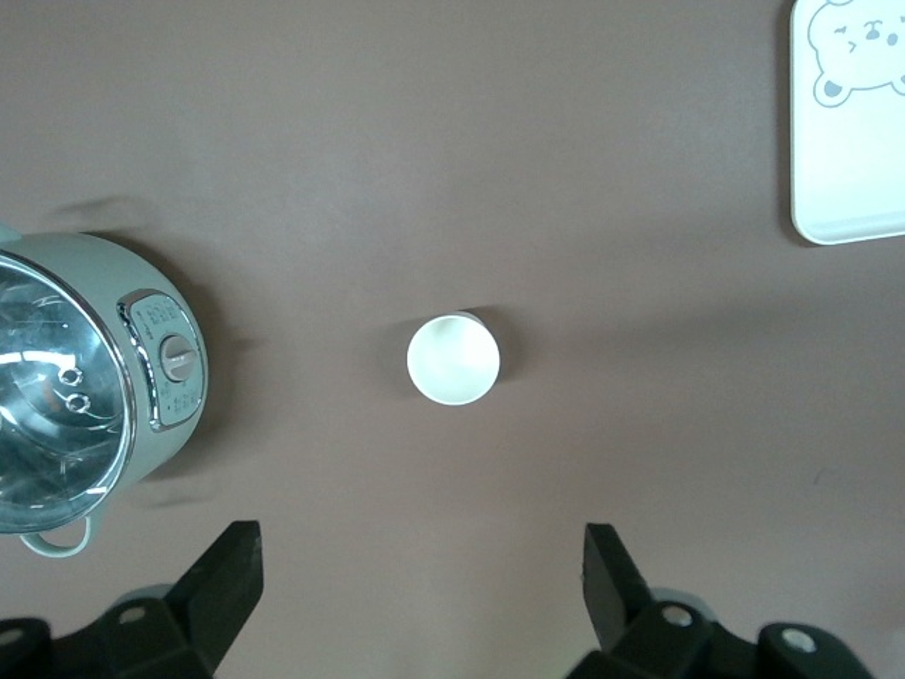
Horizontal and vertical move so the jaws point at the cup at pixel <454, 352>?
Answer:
0.3 inches to the right, 1.0 inches up
